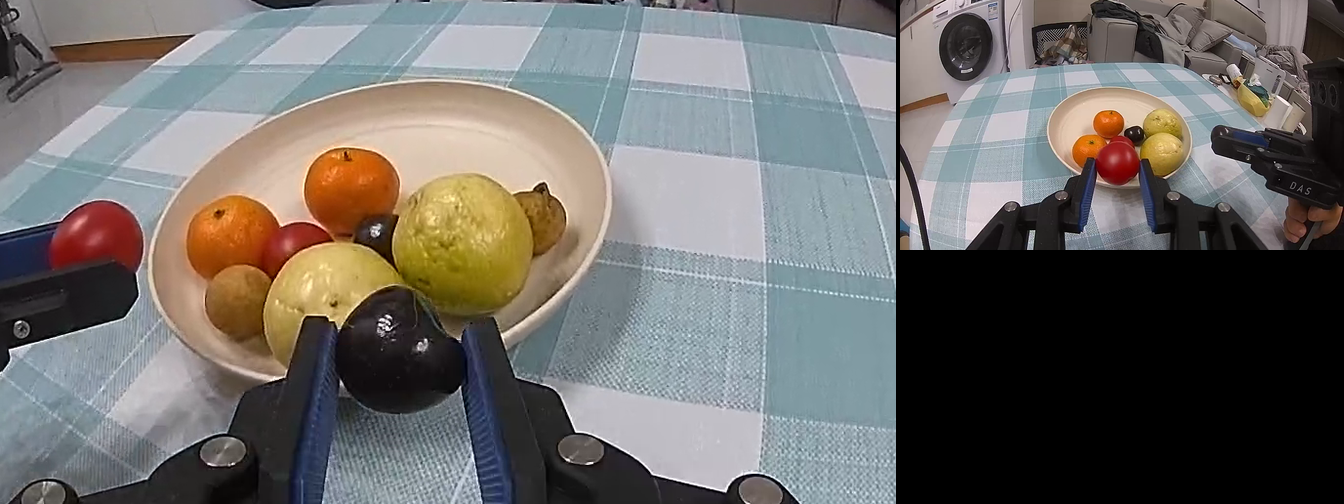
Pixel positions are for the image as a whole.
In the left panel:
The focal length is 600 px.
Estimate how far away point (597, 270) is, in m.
0.239
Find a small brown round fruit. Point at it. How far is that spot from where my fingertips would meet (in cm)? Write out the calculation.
Where the fingertips would meet: pixel (401, 354), depth ~ 12.9 cm
Small brown round fruit: pixel (239, 302), depth ~ 22.2 cm
Forward = object depth - fingertip depth = 22.2 - 12.9 = 9.3 cm
Right of the fingertips ~ -6.1 cm
Down from the fingertips ~ 0.7 cm
Distance = sqrt(forward**2 + right**2 + down**2) = sqrt(9.3**2 + (-6.1)**2 + 0.7**2) = 11.1 cm
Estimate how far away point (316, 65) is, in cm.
47.1
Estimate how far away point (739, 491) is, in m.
0.064
